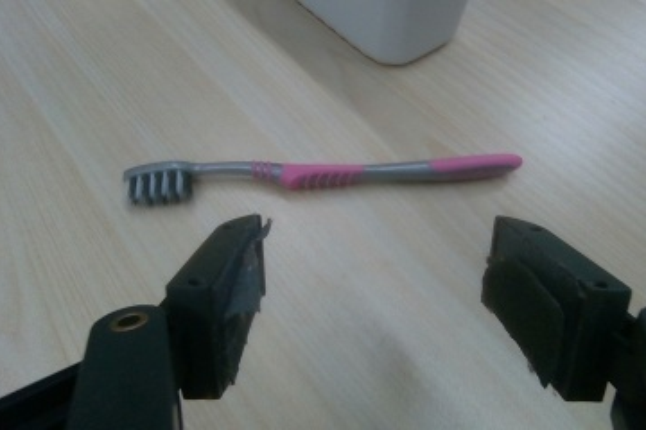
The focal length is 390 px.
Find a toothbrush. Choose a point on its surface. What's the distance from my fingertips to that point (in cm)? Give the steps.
Where the fingertips would meet: at (371, 237), depth ~ 11.2 cm
Toothbrush: at (160, 181), depth ~ 17.4 cm
Ahead = object depth - fingertip depth = 17.4 - 11.2 = 6.2 cm
Right of the fingertips ~ -8.9 cm
Down from the fingertips ~ -2.1 cm
Straight-line distance = sqrt(ahead**2 + right**2 + down**2) = sqrt(6.2**2 + (-8.9)**2 + (-2.1)**2) = 11.0 cm
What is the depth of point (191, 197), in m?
0.179
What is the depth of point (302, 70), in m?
0.224
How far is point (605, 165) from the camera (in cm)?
20.5
